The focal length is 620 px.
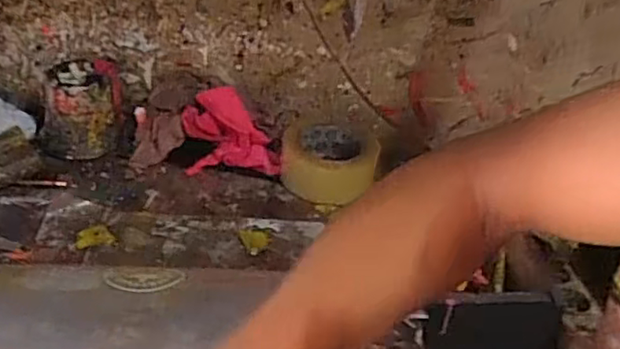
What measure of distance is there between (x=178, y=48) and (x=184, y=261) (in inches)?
10.81

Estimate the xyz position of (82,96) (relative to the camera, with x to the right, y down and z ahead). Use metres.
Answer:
(-0.261, -0.089, 0.679)

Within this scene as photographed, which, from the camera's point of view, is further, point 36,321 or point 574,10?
point 574,10

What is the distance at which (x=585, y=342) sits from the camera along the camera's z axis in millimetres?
701

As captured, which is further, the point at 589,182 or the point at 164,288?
the point at 164,288

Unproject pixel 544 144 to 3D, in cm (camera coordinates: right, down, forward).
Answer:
(11.5, -1.4, 33.9)

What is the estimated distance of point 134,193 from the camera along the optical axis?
0.684 m

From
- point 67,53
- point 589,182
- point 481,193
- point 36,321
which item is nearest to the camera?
point 589,182

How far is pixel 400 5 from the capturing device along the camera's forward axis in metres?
0.731

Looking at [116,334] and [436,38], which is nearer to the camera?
[116,334]

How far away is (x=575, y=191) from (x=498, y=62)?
504 mm

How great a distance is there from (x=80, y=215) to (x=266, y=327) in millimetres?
381

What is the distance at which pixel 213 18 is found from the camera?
0.722 metres

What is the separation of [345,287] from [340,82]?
486 millimetres

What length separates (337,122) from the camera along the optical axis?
81.7cm

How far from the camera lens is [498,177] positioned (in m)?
0.349

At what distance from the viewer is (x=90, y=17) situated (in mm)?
704

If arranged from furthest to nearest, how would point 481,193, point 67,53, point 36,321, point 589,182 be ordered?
point 67,53, point 36,321, point 481,193, point 589,182

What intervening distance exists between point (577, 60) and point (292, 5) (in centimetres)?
35.0

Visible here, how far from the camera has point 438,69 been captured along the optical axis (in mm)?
787

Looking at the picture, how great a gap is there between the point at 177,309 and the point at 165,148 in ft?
0.930

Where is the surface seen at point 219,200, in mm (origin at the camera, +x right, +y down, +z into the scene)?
(-105, 30, 692)

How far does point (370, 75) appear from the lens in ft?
2.583
